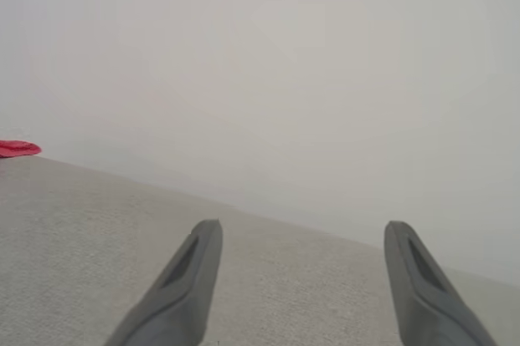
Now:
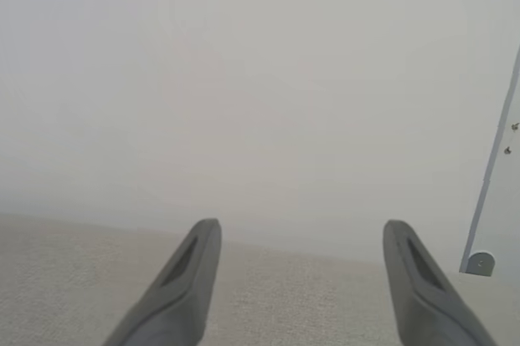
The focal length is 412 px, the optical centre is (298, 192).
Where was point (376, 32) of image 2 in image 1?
[512, 50]
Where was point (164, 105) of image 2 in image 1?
[290, 104]
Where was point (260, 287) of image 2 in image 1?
[383, 284]
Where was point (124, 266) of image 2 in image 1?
[258, 245]
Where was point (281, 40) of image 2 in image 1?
[413, 52]
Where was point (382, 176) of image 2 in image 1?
[495, 194]
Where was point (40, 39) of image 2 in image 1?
[189, 34]
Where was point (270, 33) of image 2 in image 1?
[402, 44]
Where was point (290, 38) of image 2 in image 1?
[422, 51]
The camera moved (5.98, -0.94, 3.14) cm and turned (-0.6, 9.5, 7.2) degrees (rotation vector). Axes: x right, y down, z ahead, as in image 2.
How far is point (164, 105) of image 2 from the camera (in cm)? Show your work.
Same point in image 1: (290, 104)
Lens distortion: small
Without the rotation = (290, 104) rotated by (0.6, -9.5, -7.2) degrees = (209, 104)
Parallax in x = 209 - 164 = 45 px
Pixels from centre = 209 - 298 = -89 px
Depth = (focal length × move right - pixels from centre × move ahead) / parallax = (412 × 5.98 - (-89) × 3.14) / 45 = (2463.76 - (-279.46)) / 45 = 2743.22 / 45 = 61.0 cm
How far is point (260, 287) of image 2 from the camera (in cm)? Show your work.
Same point in image 1: (383, 284)
Lens distortion: small
Without the rotation = (383, 284) rotated by (0.6, -9.5, -7.2) degrees = (324, 271)
Parallax in x = 324 - 260 = 64 px
Pixels from centre = 324 - 298 = 26 px
Depth = (focal length × move right - pixels from centre × move ahead) / parallax = (412 × 5.98 - 26 × 3.14) / 64 = (2463.76 - 81.64) / 64 = 2382.12 / 64 = 37.2 cm
